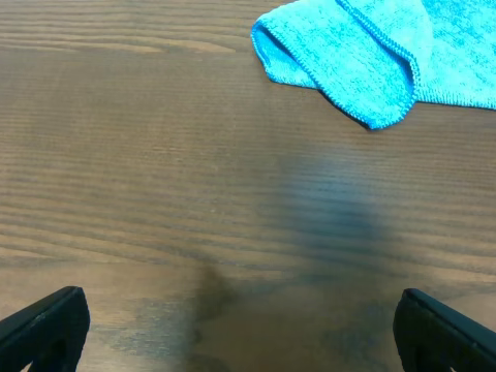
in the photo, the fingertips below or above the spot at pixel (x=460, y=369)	above
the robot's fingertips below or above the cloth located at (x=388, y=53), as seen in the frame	below
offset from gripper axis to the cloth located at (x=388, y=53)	11 centimetres right, 5 centimetres up
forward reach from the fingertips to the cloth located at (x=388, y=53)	19 centimetres
